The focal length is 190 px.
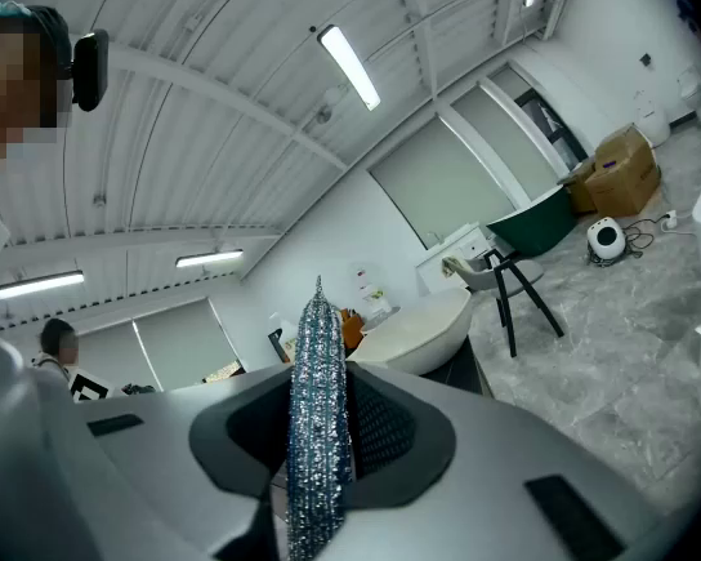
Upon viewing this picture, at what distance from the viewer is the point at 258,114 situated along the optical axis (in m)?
1.263

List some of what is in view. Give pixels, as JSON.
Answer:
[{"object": "silver mesh scrubber", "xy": [316, 374]}]

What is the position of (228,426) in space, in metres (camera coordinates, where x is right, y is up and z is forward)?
(-0.035, -0.045, 0.045)

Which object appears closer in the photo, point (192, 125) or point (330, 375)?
point (330, 375)

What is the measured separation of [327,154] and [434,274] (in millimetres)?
2228

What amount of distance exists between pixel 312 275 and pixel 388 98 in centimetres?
325.2

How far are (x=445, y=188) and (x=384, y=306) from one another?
80.10 inches

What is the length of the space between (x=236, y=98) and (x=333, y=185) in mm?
2393

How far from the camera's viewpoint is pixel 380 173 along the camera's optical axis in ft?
9.957

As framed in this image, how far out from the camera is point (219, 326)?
363.9 cm

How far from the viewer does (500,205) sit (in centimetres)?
249.7

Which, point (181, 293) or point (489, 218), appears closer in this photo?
point (489, 218)

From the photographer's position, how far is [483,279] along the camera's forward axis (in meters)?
1.091

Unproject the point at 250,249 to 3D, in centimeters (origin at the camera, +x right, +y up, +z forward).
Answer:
(-219.1, 66.7, 391.4)

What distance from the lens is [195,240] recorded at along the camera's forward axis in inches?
85.92

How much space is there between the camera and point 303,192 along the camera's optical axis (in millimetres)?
3231

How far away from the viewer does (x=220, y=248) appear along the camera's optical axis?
10.263ft

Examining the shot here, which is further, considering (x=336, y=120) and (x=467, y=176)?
(x=467, y=176)
